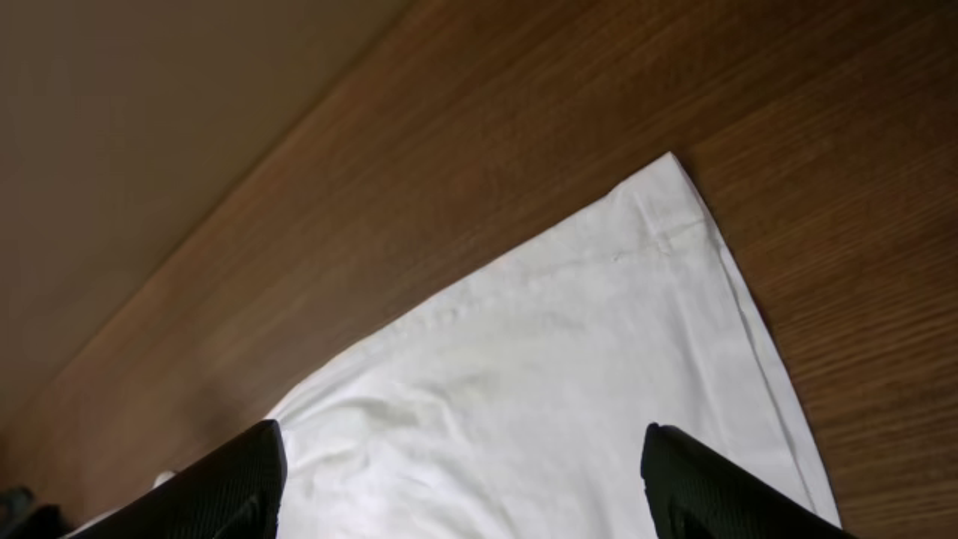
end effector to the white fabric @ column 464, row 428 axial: 16.0 centimetres
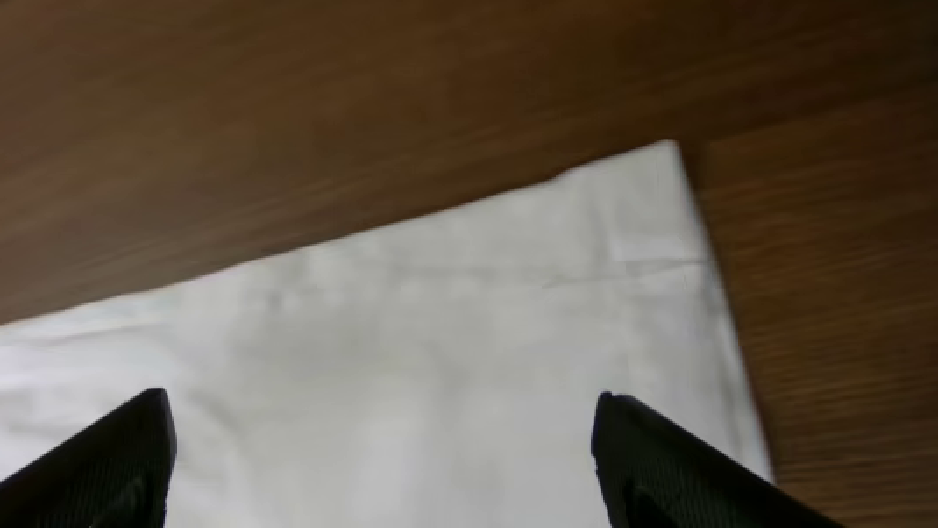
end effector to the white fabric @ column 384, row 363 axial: 9.2 centimetres
